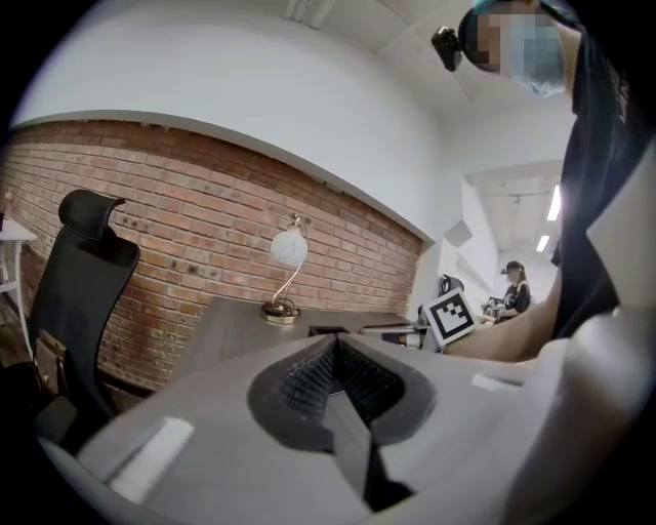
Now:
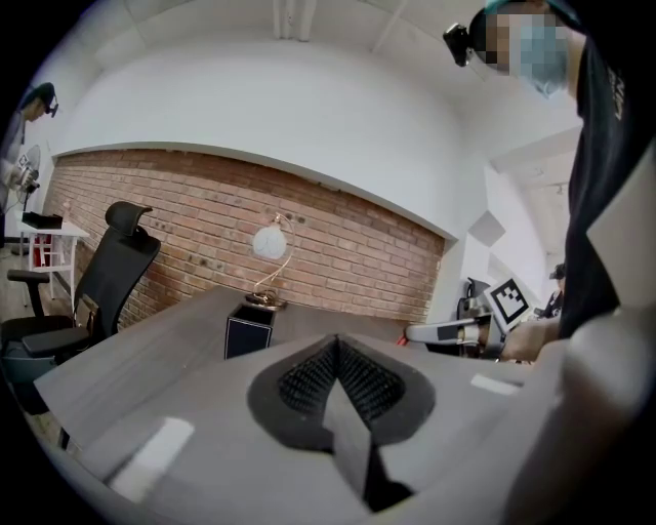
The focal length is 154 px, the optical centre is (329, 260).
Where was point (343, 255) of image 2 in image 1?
[346, 257]
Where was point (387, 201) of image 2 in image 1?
[388, 208]
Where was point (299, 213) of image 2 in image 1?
[305, 214]
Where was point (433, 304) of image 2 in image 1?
[412, 297]
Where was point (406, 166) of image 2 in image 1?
[402, 176]
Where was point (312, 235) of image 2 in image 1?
[317, 237]
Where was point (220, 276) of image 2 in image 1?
[216, 285]
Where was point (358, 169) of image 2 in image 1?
[366, 175]
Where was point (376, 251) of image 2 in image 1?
[372, 253]
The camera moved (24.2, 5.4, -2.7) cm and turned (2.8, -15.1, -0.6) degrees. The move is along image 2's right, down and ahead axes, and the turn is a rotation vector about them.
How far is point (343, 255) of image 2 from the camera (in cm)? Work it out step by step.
Match in image 1: (346, 257)
Lens distortion: small
Corrected for the turn = (346, 257) rotated by (-2.8, 15.1, 0.6) degrees = (389, 265)
Shift in x = 389 - 343 = 46 px
Pixels from centre = 389 - 329 = 60 px
Depth = (focal length · move right - pixels from centre · move ahead) / shift = (154 · 24.2 - 60 · (-2.7)) / 46 = (3726.8 - (-162)) / 46 = 3888.8 / 46 = 84.5 cm
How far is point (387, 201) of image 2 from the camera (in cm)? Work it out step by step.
Match in image 1: (388, 208)
Lens distortion: small
Corrected for the turn = (388, 208) rotated by (-2.8, 15.1, 0.6) degrees = (440, 210)
Shift in x = 440 - 387 = 53 px
Pixels from centre = 440 - 329 = 111 px
Depth = (focal length · move right - pixels from centre · move ahead) / shift = (154 · 24.2 - 111 · (-2.7)) / 53 = (3726.8 - (-299.7)) / 53 = 4026.5 / 53 = 76.0 cm
